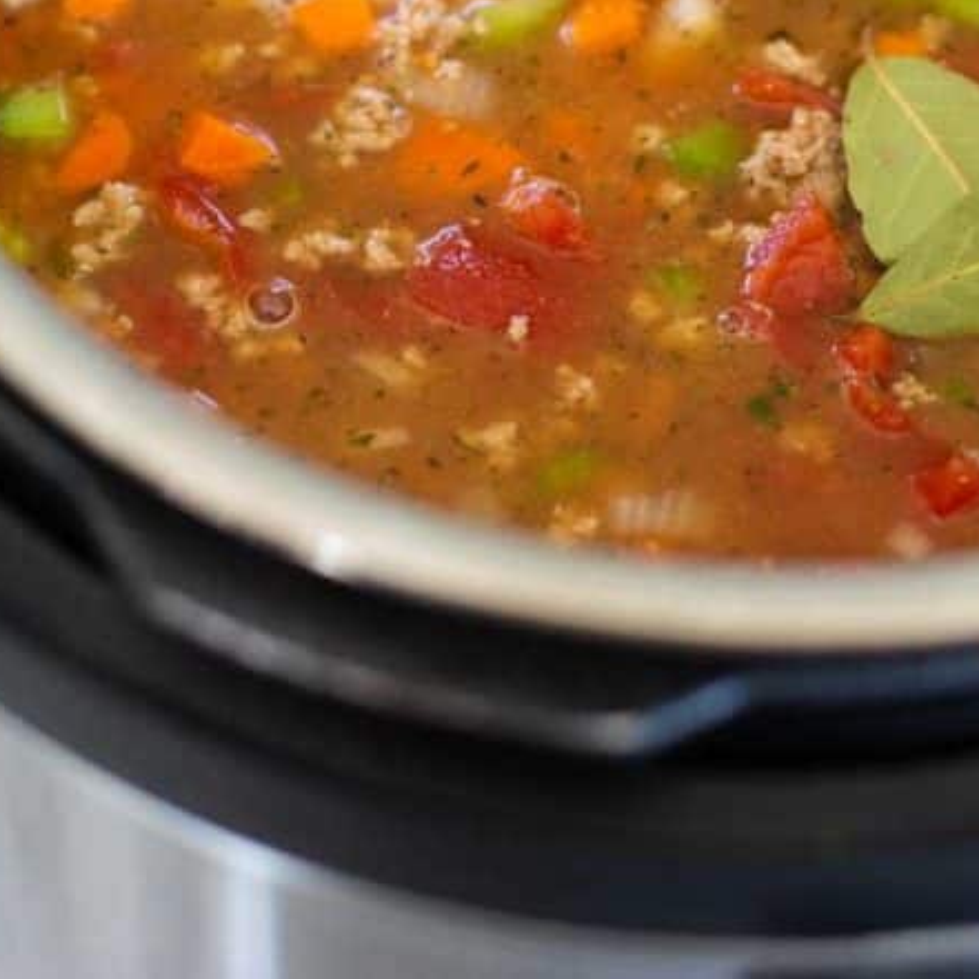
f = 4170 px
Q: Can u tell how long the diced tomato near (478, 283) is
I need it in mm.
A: 20 millimeters
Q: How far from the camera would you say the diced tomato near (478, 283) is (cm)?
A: 56.4 centimeters
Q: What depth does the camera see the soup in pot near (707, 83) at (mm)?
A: 595 millimeters
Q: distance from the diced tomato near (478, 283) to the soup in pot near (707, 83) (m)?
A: 0.052 meters
